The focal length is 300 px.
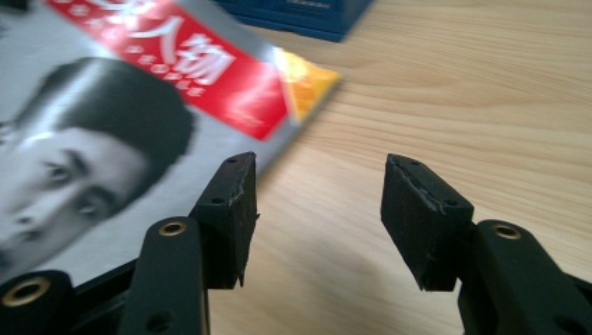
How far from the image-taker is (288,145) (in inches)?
6.52

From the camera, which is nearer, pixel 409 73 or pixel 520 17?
pixel 409 73

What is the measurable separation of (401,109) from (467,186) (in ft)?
0.186

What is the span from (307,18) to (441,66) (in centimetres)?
9.9

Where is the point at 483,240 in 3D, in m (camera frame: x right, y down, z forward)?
(0.038, 0.015, 0.062)

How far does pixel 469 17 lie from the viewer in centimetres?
22.1

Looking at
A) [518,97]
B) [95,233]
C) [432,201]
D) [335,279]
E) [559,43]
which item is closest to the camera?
[432,201]

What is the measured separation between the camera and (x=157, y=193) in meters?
0.152

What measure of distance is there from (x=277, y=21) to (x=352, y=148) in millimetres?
134

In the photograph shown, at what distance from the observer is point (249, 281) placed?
124mm

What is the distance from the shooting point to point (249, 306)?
0.118 meters

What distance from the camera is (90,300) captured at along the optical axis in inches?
2.32

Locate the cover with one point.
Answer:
(105,126)

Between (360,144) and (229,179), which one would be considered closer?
(229,179)

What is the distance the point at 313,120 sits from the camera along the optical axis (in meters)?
0.175

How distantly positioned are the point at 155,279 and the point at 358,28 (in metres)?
0.227

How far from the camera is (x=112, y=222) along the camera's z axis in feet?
0.475

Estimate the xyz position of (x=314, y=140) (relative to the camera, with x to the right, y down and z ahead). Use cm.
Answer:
(1.1, -1.5, 16.6)
